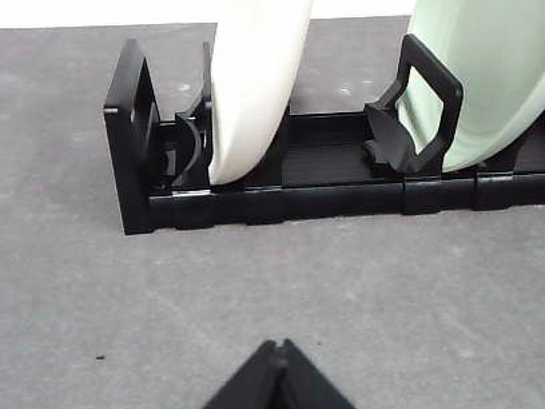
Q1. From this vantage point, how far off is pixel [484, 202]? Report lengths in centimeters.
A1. About 37.6 centimeters

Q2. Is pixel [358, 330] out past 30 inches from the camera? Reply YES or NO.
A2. NO

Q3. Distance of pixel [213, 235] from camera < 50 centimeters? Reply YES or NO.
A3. YES

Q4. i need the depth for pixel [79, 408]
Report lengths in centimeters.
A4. About 25.2 centimeters

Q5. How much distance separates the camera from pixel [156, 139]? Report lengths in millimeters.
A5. About 399 millimeters

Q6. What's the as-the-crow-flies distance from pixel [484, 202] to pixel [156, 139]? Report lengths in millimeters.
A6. About 212 millimeters

